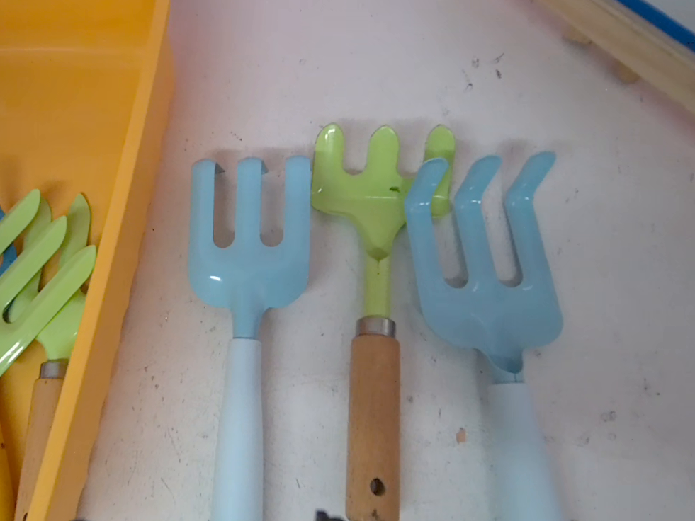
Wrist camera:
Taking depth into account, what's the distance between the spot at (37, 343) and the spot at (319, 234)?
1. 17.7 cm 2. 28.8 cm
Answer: 1. 17.7 cm
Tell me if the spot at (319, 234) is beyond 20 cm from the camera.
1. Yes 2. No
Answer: 1. Yes
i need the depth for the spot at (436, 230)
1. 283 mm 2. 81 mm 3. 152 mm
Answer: 1. 283 mm
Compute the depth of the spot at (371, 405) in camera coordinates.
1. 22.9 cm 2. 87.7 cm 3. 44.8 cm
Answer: 1. 22.9 cm
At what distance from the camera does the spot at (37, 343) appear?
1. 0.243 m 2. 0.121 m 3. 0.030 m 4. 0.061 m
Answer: 1. 0.243 m
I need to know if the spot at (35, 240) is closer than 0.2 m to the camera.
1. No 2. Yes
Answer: 1. No
